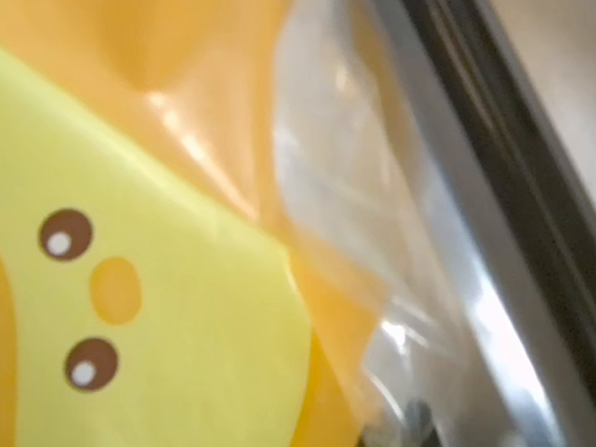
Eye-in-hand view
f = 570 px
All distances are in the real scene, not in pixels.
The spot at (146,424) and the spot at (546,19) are 98 mm apart.
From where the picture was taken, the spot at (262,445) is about 112 mm away.
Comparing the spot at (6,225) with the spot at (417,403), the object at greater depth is the spot at (6,225).
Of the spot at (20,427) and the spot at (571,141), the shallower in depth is the spot at (571,141).
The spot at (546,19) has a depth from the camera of 66 mm.
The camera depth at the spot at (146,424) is 119 mm.
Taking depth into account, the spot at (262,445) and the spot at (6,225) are 62 mm apart.
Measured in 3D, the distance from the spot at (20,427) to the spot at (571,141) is 112 mm.
